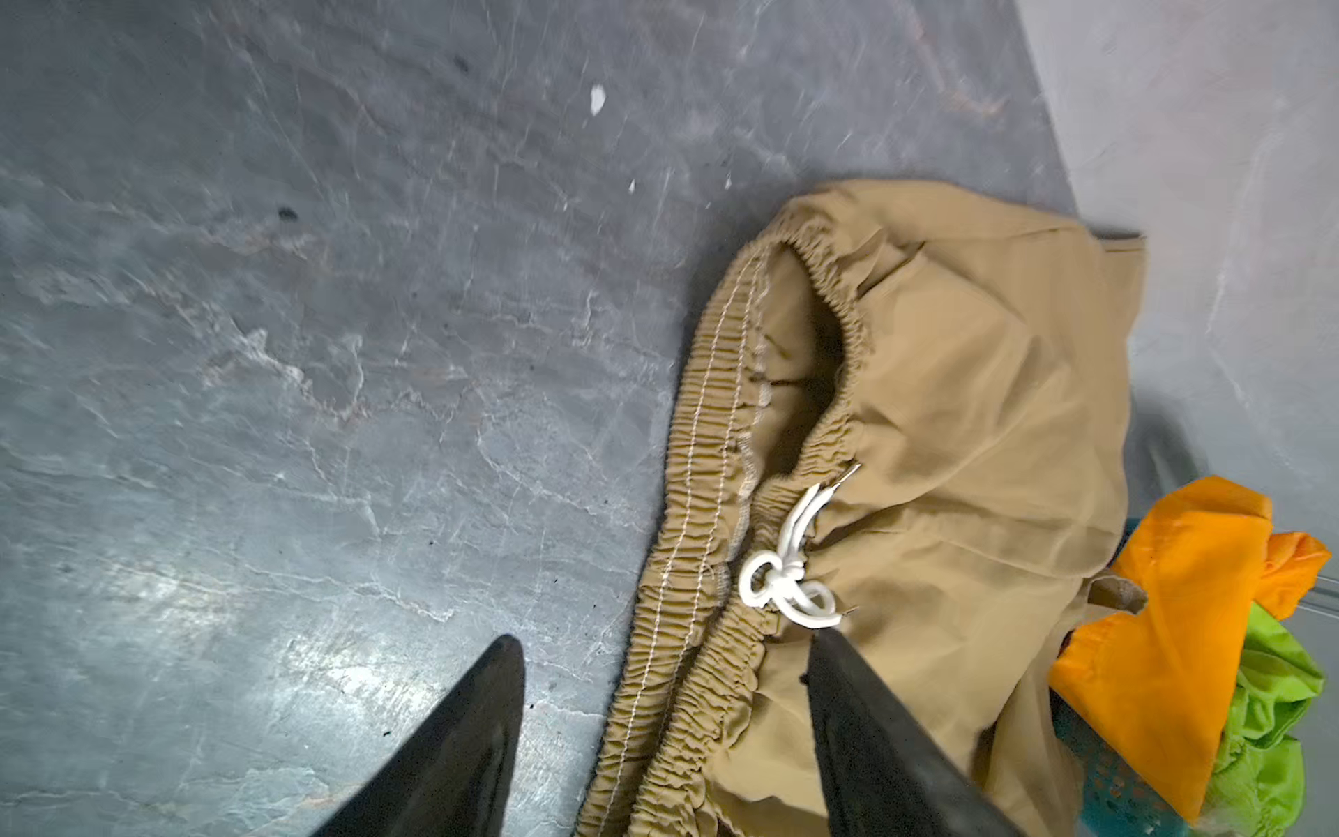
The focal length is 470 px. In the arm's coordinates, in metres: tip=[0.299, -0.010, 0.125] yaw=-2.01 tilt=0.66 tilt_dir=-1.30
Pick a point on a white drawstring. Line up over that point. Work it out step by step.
White drawstring: pixel (787, 579)
Spot straight below the gripper: (520, 520)
Offset right in the picture: about 0.123 m
Offset up in the picture: about -0.041 m
Picture right, in the arm's axes = (cos(yaw), sin(yaw)) = (cos(-2.01), sin(-2.01)) = (-0.425, -0.905)
Picture up, in the arm's axes = (-sin(yaw), cos(yaw)) = (0.905, -0.425)
Move = offset right * picture right + offset up * picture up = 0.123 * (-0.425, -0.905) + (-0.041) * (0.905, -0.425) = (-0.089, -0.094) m
New position = tip + move = (0.299, -0.010) + (-0.089, -0.094) = (0.210, -0.104) m
Distance to move = sqrt((-0.089)^2 + (-0.094)^2) = 0.129 m
Lined up to begin with (within 0.02 m)? 0.129 >= 0.02, so no
